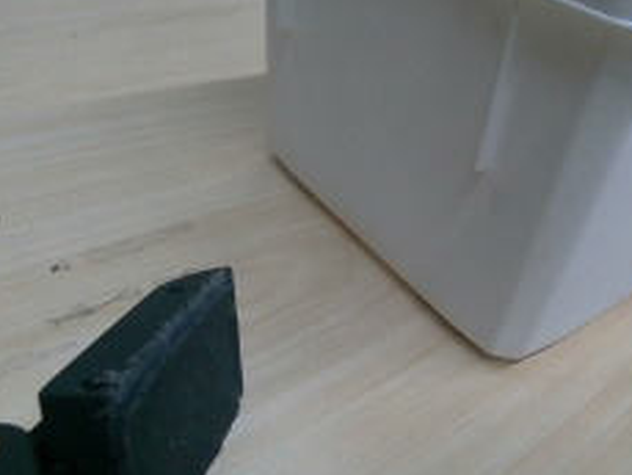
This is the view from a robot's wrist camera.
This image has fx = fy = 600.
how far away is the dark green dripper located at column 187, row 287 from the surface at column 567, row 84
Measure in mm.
not in this picture
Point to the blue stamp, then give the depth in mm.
can't see any blue stamp
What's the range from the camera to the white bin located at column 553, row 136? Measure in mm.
approximately 151 mm
